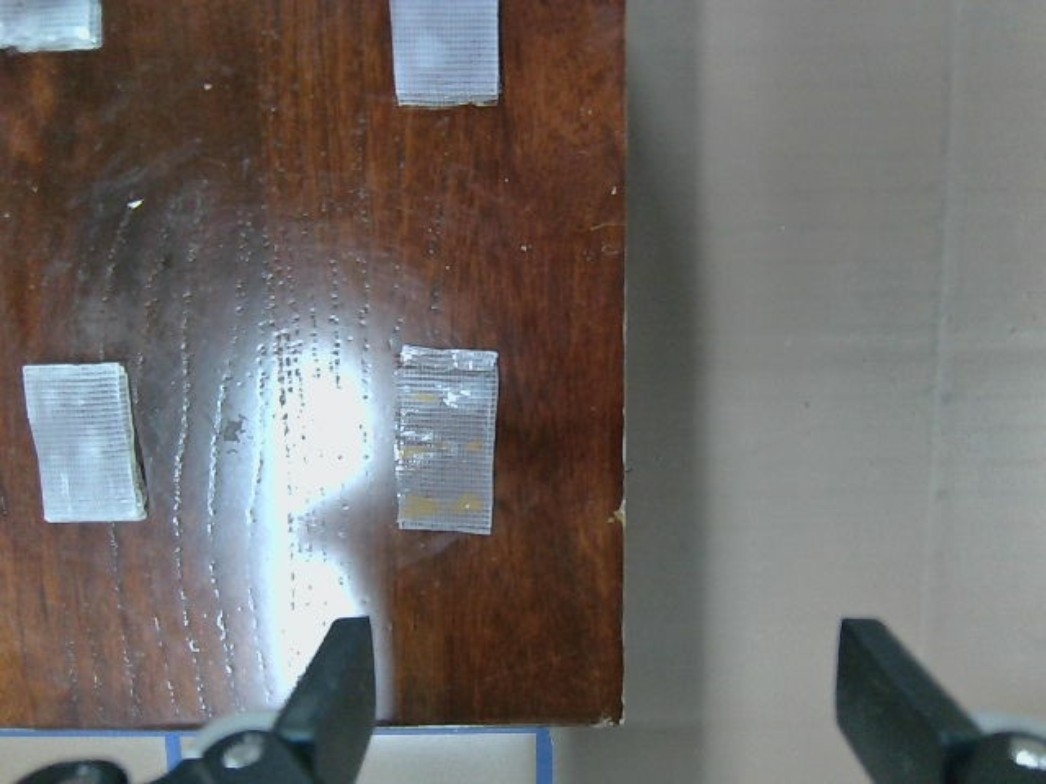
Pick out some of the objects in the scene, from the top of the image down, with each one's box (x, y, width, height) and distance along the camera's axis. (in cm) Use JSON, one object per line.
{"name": "brown wooden board", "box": [0, 0, 624, 727], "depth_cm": 23.5}
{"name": "white mesh tape patch", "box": [391, 0, 109, 108], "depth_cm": 22.7}
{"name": "white mesh tape patch", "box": [396, 346, 102, 188], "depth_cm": 24.3}
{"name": "white mesh tape patch", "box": [23, 363, 122, 160], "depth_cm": 24.2}

